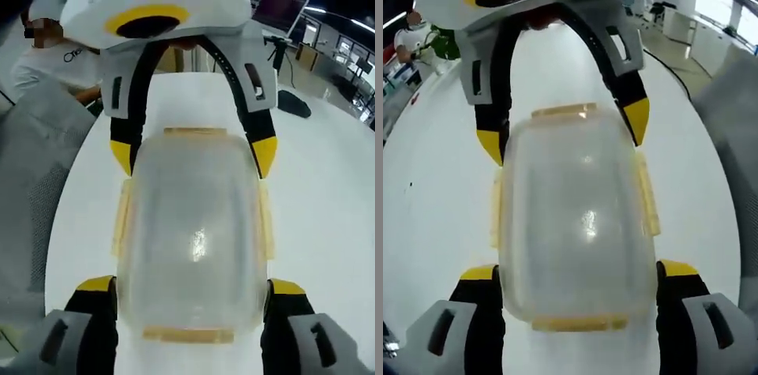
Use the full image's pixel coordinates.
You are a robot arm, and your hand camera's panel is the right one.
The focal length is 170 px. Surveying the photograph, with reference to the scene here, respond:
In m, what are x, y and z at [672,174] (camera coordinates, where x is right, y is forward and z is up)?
(0.129, 0.183, 0.016)

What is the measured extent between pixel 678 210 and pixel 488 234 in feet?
0.768

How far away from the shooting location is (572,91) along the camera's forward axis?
0.855ft

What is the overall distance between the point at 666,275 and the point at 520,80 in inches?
15.68

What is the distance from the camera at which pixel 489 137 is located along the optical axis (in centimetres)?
12.5

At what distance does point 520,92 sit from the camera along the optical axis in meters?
0.283

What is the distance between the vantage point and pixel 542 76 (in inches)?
11.55

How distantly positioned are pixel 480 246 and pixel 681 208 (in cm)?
25.3

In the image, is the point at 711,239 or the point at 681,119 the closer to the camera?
the point at 711,239

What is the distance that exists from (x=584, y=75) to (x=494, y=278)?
34.5cm

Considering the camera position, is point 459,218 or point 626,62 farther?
point 459,218

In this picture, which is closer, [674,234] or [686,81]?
[674,234]

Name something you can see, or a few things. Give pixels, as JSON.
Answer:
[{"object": "white table", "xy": [423, 211]}, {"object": "end latch", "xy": [565, 112]}, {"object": "side latch", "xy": [648, 195]}, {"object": "clear plastic container", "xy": [573, 227]}]

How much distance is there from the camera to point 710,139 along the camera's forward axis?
193 mm

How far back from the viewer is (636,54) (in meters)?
0.079

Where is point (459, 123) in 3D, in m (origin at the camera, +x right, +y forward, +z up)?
(-0.238, 0.282, 0.136)

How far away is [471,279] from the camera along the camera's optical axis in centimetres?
7.5

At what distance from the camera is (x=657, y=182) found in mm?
183
